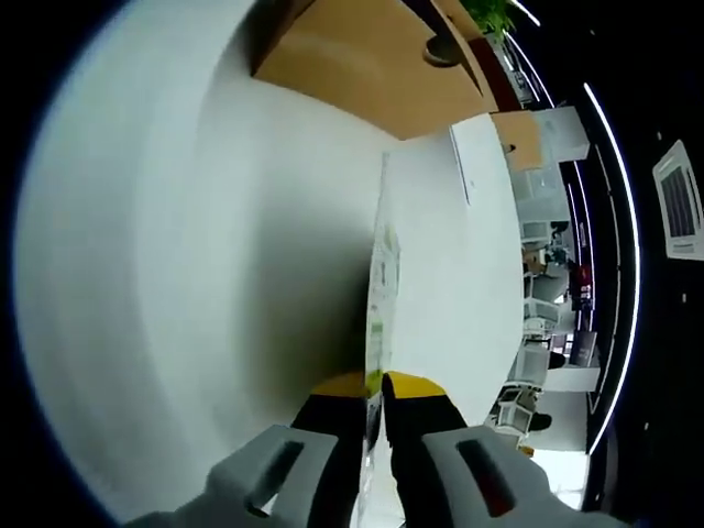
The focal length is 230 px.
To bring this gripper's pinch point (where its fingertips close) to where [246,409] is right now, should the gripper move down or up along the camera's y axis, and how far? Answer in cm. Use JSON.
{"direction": "down", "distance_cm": 2.2}

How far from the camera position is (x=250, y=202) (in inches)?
4.25

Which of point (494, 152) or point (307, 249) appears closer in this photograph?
point (307, 249)

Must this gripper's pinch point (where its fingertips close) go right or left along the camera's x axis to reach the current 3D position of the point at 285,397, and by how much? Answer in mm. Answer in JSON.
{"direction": "left", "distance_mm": 60}

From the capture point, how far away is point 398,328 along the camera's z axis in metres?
0.186

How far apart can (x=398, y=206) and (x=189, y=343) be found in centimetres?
18.1

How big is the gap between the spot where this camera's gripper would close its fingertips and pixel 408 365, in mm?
79

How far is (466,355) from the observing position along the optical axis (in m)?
0.298

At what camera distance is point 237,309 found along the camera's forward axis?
10.0cm

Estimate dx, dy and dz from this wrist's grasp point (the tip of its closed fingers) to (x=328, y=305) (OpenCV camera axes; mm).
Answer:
(-37, -33, 11)

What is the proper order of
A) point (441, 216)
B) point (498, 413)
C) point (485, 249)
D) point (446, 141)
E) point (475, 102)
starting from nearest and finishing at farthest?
1. point (475, 102)
2. point (441, 216)
3. point (446, 141)
4. point (485, 249)
5. point (498, 413)

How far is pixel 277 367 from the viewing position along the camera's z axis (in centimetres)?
11.1

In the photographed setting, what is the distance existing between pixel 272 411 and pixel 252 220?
0.107 meters

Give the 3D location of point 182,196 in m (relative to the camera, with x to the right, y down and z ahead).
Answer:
(-0.091, -0.035, 0.081)

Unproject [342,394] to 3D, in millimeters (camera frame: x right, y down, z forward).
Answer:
(-11, 50, 82)

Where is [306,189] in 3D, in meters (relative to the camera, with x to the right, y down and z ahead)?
(-0.039, -0.048, 0.132)

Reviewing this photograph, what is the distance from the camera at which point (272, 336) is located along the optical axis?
0.365 ft

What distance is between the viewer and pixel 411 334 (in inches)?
7.86

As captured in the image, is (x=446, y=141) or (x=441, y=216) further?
(x=446, y=141)

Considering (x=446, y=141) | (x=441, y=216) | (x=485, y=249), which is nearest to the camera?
(x=441, y=216)

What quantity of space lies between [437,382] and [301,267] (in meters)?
0.205

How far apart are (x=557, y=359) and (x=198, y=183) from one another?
118.41 inches

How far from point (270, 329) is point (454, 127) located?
410 mm

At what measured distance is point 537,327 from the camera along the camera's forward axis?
2164 millimetres

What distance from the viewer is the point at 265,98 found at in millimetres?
108

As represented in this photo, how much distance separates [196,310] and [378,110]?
17.5 centimetres

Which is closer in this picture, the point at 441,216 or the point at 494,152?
the point at 441,216
